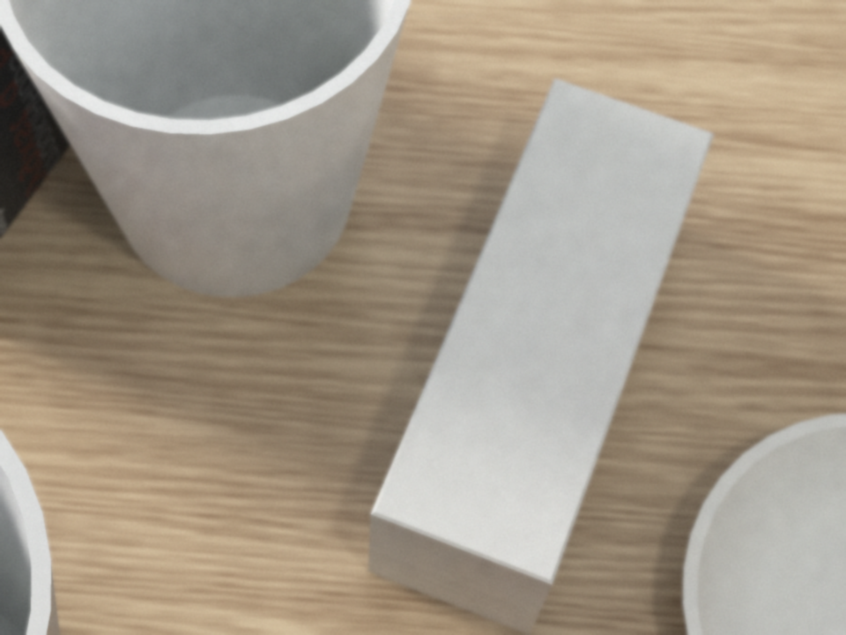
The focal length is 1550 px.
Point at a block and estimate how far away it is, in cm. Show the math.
Position in the image: (537, 358)
Opposite edges: (442, 600), (628, 104)
Size in the image = sqrt((628 - 442)^2 + (600 - 104)^2) = 530 px
Real size: about 11.9 cm
Distance from the camera = focal length * real size / size in the image = 1550 * 11.9 / 530 = 34.8 cm
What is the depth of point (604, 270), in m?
0.33
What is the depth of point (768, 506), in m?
0.35
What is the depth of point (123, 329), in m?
0.37
